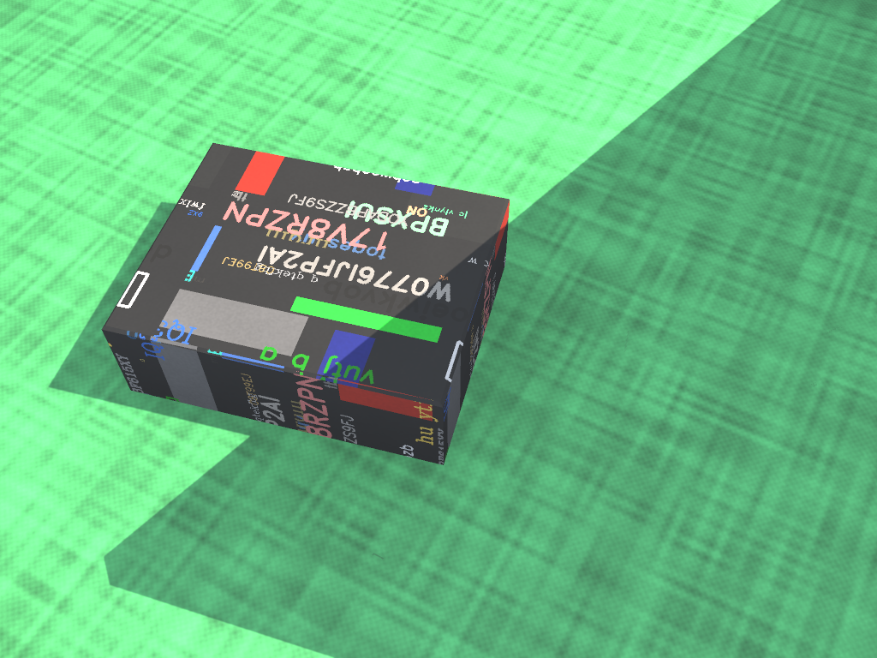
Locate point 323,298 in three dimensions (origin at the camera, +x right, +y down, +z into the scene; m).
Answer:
(-0.027, -0.007, 0.234)

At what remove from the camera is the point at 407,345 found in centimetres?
22.5

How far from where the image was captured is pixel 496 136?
1.008 ft

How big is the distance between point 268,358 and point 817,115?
0.644 ft

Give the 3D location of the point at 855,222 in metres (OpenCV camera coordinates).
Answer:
(0.120, -0.031, 0.284)

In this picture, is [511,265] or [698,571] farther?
[511,265]

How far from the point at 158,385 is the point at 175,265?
0.030m

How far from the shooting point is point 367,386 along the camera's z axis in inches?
8.62

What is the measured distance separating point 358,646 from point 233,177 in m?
0.123

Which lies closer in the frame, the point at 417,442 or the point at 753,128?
the point at 417,442

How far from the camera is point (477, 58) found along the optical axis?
1.083 ft

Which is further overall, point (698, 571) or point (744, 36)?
point (744, 36)

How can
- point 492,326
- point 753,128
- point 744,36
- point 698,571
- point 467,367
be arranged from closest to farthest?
point 698,571 < point 467,367 < point 492,326 < point 753,128 < point 744,36

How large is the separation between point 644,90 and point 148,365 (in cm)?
18.2

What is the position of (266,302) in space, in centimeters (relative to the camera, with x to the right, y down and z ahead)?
(-4.1, -0.6, 23.3)

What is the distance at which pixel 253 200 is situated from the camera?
0.253 meters

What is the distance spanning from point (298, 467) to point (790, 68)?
0.694ft

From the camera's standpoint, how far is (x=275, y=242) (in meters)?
0.245

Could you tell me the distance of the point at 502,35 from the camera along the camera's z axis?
0.337 metres

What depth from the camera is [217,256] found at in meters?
0.242

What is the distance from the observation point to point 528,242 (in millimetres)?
281

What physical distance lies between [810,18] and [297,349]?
22.9cm

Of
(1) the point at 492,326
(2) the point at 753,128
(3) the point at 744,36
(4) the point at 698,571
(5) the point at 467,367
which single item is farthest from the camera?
(3) the point at 744,36
